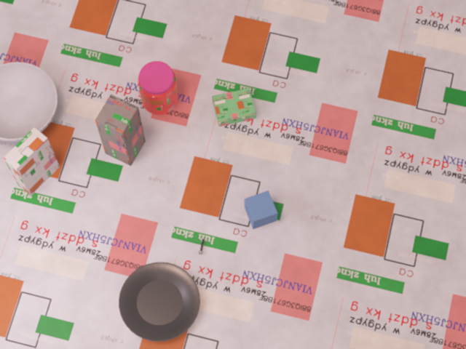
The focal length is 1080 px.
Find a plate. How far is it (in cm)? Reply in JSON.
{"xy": [159, 302], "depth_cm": 236.1}
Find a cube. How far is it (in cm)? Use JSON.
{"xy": [261, 209], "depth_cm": 237.9}
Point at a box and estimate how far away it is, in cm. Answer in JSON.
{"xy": [120, 129], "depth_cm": 229.6}
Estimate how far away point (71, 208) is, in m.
2.44
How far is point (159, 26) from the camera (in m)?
2.60
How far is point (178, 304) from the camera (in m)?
2.36
